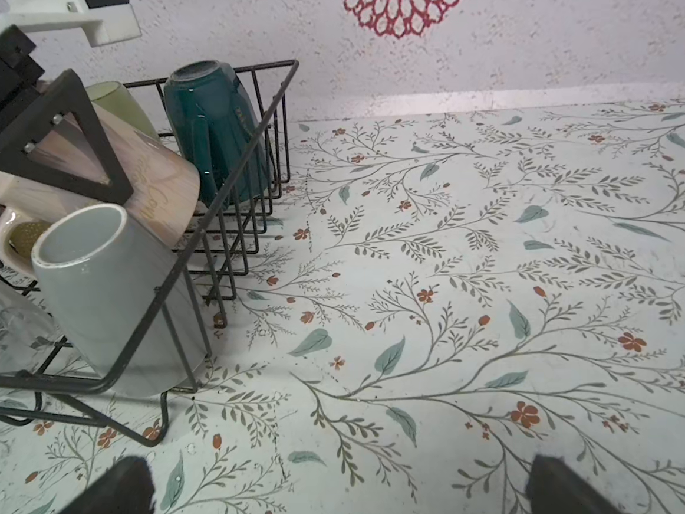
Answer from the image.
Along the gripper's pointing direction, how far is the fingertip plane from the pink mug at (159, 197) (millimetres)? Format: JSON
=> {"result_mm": 202}
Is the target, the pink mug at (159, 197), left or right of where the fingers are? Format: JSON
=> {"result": "left"}
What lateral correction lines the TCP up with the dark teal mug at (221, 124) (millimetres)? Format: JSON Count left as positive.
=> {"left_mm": 104}
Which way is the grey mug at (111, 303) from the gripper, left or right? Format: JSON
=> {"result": "left"}
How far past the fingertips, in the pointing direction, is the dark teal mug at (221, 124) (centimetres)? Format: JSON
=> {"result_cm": 30.7}
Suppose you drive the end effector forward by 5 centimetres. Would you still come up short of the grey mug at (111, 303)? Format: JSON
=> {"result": true}
